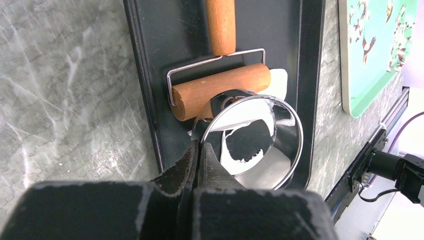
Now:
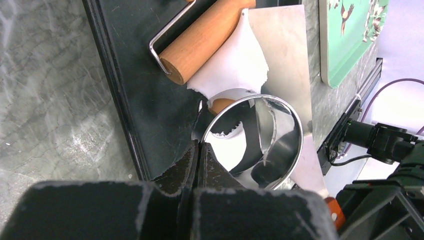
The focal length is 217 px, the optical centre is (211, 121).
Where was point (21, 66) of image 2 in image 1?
[78, 99]
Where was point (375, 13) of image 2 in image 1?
[399, 44]
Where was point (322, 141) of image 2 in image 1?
[344, 170]
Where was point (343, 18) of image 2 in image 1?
[365, 50]
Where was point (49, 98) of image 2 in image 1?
[96, 126]
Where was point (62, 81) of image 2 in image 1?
[108, 111]
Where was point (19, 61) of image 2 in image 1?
[78, 95]
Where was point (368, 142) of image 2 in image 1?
[395, 175]
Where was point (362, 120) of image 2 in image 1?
[389, 151]
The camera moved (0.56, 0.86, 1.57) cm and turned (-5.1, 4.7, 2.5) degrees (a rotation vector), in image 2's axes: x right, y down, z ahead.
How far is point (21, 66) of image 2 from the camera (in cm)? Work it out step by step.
In image 1: (78, 99)
Lens distortion: small
Corrected for the turn = (78, 99) rotated by (5.1, -4.7, -2.5) degrees = (49, 84)
Parallax in x = 49 - 21 = 28 px
Pixels from centre = 49 - 211 = -162 px
Depth = (focal length × move right - pixels from centre × move ahead) / parallax = (217 × 0.56 - (-162) × 1.57) / 28 = (121.52 - (-254.34)) / 28 = 375.86 / 28 = 13.4 cm
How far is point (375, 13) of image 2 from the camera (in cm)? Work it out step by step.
In image 1: (399, 44)
Lens distortion: small
Corrected for the turn = (399, 44) rotated by (5.1, -4.7, -2.5) degrees = (372, 20)
Parallax in y = 20 - 13 = 7 px, too small to triangulate
Depth by eye ≈ 50.6 cm
